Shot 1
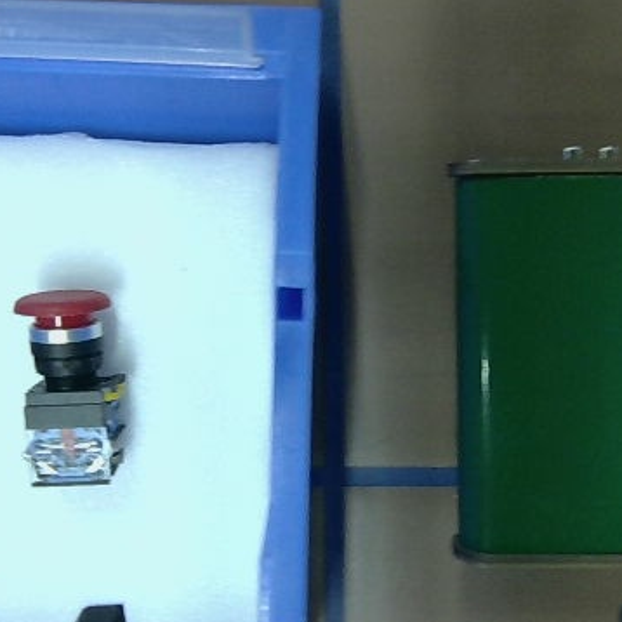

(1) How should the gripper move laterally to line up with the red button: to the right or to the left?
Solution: left
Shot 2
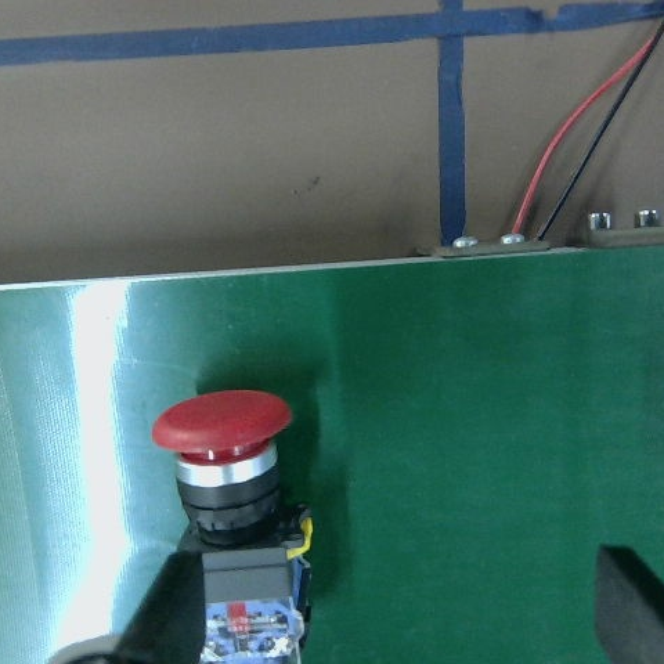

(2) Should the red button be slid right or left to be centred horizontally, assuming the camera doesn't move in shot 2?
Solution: right
